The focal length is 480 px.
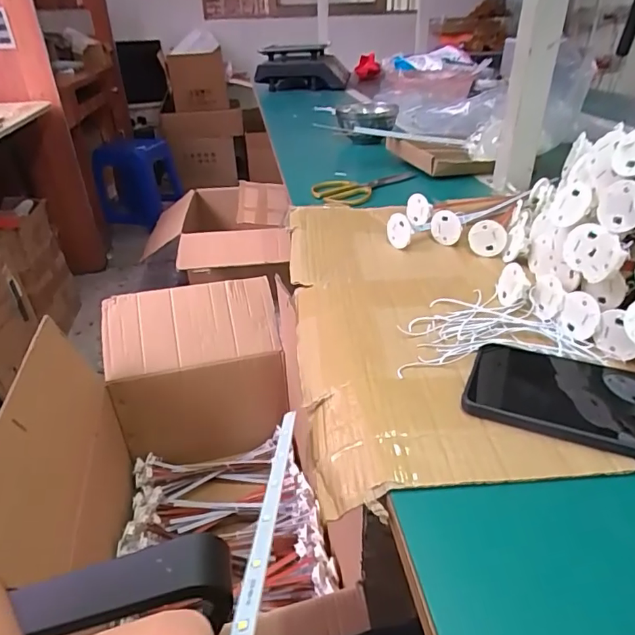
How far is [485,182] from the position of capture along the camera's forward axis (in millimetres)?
776

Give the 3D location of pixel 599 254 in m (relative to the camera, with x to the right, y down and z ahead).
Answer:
(0.221, -0.050, 0.379)

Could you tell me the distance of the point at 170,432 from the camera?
3.876ft

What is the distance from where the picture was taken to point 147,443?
1173 mm

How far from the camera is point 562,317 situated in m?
0.403

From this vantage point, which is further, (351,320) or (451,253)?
(451,253)

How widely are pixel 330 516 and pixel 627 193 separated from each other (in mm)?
324

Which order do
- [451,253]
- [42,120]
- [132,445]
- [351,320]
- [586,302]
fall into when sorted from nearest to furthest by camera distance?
1. [586,302]
2. [351,320]
3. [451,253]
4. [132,445]
5. [42,120]

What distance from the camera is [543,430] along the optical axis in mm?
310

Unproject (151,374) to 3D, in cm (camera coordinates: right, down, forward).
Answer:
(-38.0, 13.1, 110.5)

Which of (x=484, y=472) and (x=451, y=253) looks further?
(x=451, y=253)

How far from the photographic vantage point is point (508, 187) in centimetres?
69.6

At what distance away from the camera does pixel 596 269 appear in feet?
1.253

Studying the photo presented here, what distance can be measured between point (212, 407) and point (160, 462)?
192 millimetres

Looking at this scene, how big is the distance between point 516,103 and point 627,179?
32.7 cm

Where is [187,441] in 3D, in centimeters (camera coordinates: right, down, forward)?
(-32.2, 30.5, 119.3)

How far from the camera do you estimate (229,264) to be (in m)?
1.709

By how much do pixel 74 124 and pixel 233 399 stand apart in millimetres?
1857

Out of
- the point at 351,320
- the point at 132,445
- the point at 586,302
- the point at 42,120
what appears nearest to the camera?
the point at 586,302

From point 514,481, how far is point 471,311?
17.9 centimetres

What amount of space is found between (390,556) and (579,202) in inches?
33.19

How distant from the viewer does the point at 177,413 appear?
3.835 feet

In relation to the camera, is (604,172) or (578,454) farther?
(604,172)
